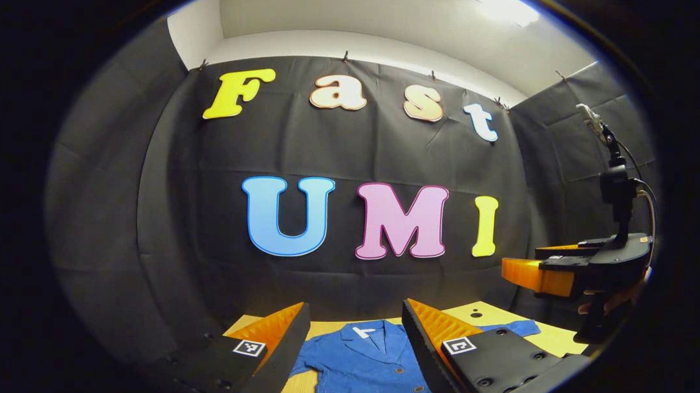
Query: Estimate how far the spot at (350, 228) lies from the spot at (435, 145) in the physical scene. (Unit: millimetres) Tell me briefly.
Result: Straight line: 489 mm.
Query: How far off is the spot at (350, 228) from whoever took this picture in millimetres? Tell me briefly.
Result: 699 mm or so.
Query: Give me the depth of the spot at (435, 145). (Unit: millimetres) Tell me briefly.
Result: Estimated at 746 mm.
